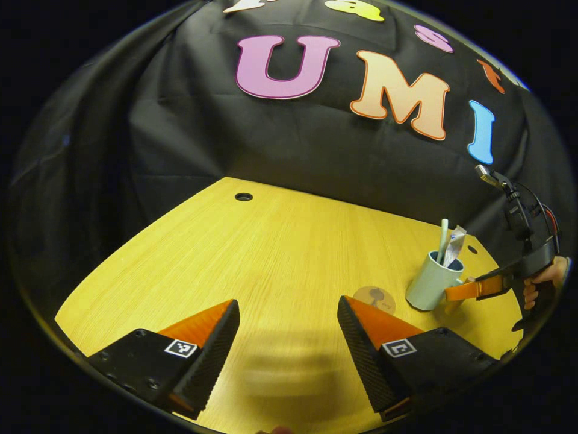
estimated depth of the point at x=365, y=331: 0.087m.
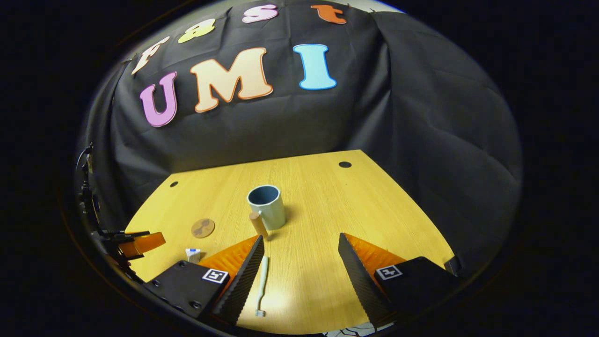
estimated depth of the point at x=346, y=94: 0.613m.
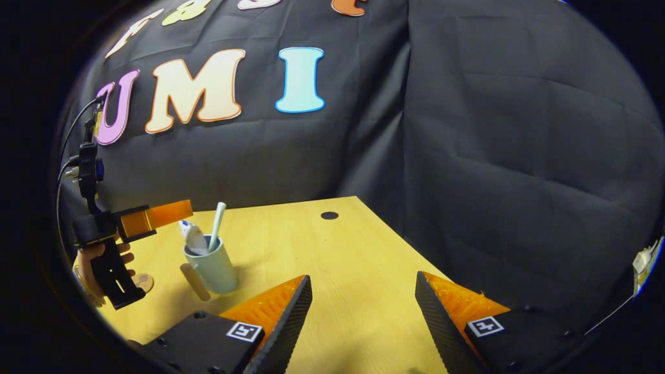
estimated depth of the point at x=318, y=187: 0.788m.
